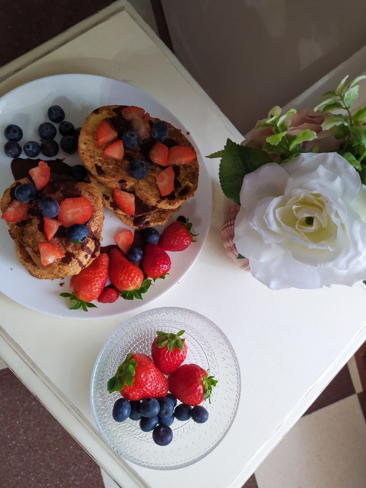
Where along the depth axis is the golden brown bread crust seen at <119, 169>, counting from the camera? 54.3 centimeters or so.
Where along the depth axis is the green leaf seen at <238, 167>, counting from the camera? 41.5 centimeters or so.
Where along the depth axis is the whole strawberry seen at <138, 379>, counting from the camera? 48.1 centimeters or so.
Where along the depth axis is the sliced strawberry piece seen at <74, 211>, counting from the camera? 51.2 centimeters or so.
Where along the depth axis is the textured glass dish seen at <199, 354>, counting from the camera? 52.7 centimeters or so.
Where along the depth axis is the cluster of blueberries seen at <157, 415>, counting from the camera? 48.7 centimeters or so.
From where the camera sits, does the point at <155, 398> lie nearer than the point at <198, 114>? Yes.
